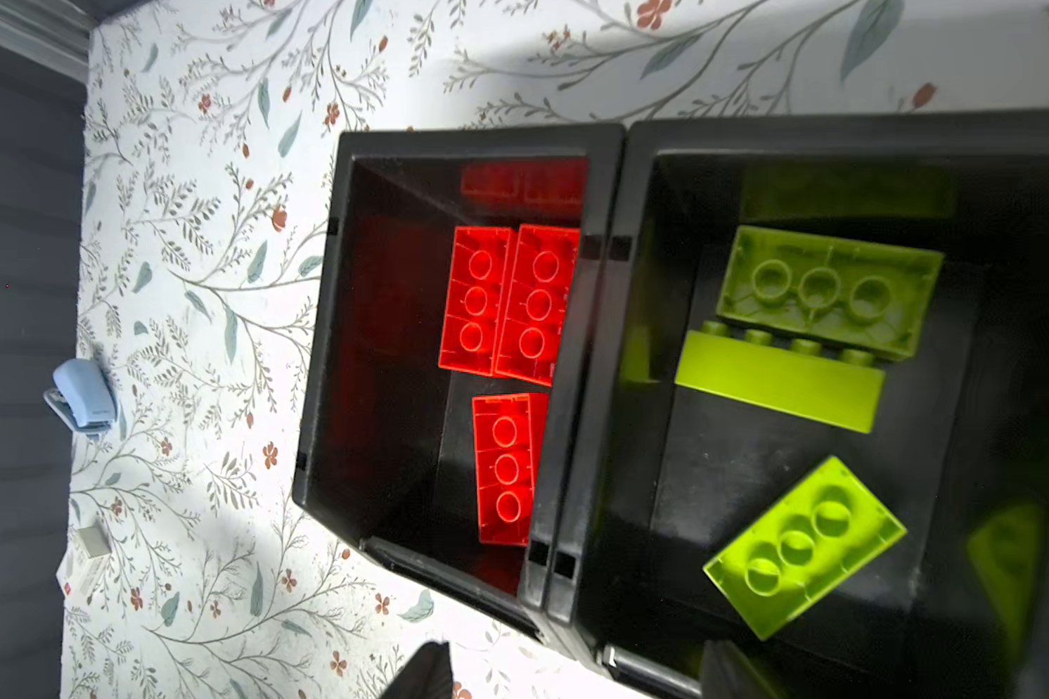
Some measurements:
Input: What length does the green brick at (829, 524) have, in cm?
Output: 6.3 cm
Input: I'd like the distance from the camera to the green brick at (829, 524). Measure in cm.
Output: 17.2 cm
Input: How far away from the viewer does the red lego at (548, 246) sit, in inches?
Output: 8.2 in
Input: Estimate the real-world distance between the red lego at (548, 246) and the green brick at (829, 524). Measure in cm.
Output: 15.3 cm
